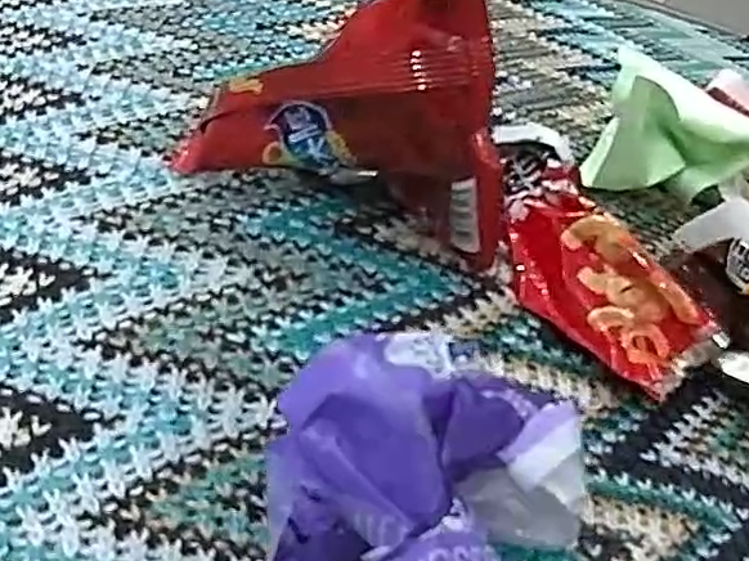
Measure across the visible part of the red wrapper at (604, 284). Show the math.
Physical span ≈ 3.3 cm
Opposite edges: (558, 330), (642, 247)
Span in the image = √((642 − 558)² + (330 − 247)²) = 118 px
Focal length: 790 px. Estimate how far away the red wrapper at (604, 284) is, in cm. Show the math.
Depth = focal length × physical span / span in the image = 790 × 3.3 / 118 = 22.1 cm
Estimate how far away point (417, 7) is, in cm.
16.5
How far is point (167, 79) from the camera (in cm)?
23.8
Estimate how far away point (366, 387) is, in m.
0.117
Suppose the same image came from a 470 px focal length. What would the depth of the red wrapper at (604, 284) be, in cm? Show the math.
Depth = focal length × physical span / span in the image = 470 × 3.3 / 118 = 13.1 cm
